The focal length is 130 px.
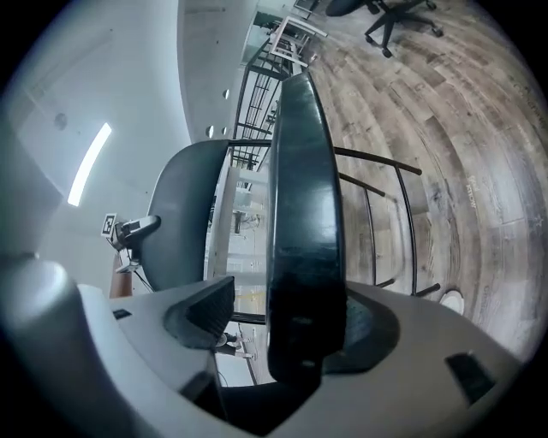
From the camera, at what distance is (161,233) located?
25.1cm

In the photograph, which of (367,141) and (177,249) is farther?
(367,141)

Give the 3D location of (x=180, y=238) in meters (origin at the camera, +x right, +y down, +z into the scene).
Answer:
(-0.216, 0.052, 0.258)

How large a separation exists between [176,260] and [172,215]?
0.352 feet

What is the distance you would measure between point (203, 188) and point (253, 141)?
0.199 m

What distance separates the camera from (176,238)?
0.257 m

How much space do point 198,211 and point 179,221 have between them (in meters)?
0.053

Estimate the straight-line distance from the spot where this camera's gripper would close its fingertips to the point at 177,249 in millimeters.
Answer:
261

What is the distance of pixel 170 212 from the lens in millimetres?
262

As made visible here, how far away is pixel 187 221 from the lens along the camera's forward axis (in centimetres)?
26.7

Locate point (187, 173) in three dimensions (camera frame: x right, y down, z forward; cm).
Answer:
(-21.3, -10.7, 27.8)

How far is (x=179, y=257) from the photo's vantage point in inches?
9.85

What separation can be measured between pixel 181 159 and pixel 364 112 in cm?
111.4

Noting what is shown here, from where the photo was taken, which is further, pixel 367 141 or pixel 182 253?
pixel 367 141

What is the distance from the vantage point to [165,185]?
26.8 cm

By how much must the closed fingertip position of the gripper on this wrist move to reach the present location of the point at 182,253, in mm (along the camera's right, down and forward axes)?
(-201, 33, 147)

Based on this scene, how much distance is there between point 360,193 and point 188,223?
863mm

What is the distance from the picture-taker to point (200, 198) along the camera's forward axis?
0.277 metres

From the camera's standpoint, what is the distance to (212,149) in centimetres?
29.8

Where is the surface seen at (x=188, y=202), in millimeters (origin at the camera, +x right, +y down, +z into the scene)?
(-200, -32, 272)

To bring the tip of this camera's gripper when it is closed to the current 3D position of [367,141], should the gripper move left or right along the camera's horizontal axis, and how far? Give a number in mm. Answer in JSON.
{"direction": "right", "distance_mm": 606}

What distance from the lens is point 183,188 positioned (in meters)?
0.272
